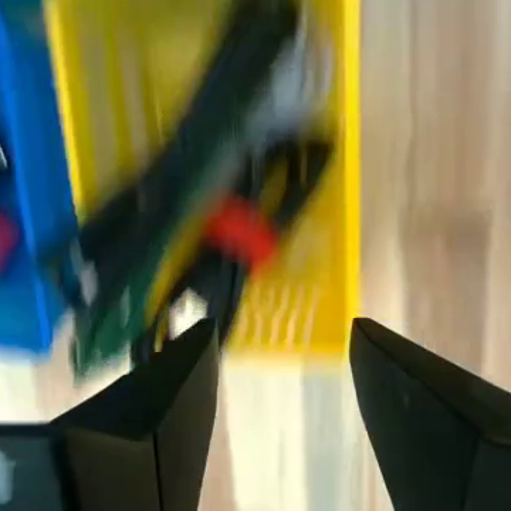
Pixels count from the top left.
1. Sharing only one half of the picture, right or left, which half would mostly show the yellow basket seen at (x=131, y=44)?
Left.
2. The yellow basket seen at (x=131, y=44) never gets reached by a sideways scan starting at the image centre if the scan goes which way, right or left?
Right.
